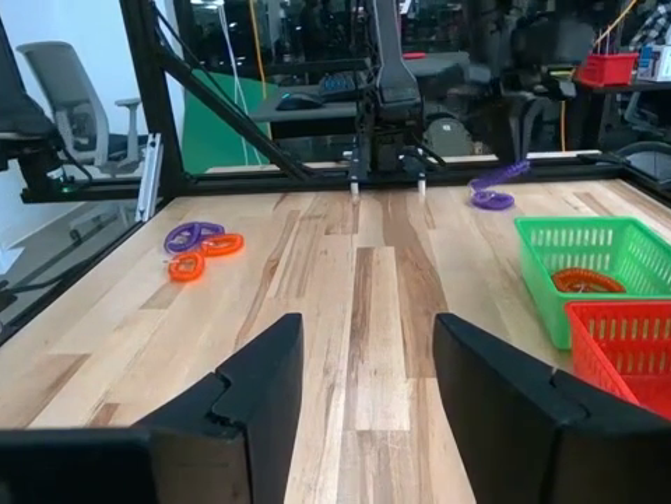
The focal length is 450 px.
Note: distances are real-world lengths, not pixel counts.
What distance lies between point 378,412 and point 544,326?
17.1 cm

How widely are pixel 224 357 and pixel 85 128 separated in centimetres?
273.7

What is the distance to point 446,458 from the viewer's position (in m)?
0.274

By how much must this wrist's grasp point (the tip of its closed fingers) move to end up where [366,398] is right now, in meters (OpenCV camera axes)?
(0.014, 0.085, 0.213)

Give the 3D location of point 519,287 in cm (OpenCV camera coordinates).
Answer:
(17.8, 3.5, 44.2)

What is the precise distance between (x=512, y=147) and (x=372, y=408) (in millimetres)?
298

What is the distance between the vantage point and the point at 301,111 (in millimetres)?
1189

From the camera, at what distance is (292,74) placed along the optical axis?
3356mm

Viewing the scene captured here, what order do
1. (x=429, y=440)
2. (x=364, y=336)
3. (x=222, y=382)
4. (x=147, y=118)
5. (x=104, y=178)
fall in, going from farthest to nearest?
1. (x=104, y=178)
2. (x=147, y=118)
3. (x=364, y=336)
4. (x=429, y=440)
5. (x=222, y=382)

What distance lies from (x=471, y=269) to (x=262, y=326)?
22.8cm

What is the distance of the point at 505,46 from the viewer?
1.429ft

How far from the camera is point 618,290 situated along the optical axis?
1.324ft

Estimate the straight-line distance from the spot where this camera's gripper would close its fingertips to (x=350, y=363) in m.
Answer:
0.258

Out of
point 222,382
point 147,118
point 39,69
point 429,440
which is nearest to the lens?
point 222,382

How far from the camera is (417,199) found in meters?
0.686

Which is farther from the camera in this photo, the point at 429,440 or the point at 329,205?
the point at 329,205

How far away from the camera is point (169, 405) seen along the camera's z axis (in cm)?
6.3

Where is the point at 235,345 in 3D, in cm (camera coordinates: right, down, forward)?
(-8.6, 8.0, 38.8)

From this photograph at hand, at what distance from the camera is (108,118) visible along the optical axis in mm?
2814

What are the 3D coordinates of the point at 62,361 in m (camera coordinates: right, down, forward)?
(-0.234, 0.094, 0.380)

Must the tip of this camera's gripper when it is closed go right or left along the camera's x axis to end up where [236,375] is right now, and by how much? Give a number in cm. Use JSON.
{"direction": "left", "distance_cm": 2.4}

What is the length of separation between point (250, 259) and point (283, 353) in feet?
1.523

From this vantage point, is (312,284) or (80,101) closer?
(312,284)

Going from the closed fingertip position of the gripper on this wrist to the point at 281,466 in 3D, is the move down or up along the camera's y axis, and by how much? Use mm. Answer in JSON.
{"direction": "down", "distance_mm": 19}

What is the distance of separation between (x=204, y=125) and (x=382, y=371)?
2.004m

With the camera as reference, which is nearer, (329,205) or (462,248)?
(462,248)

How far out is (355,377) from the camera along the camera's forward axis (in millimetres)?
343
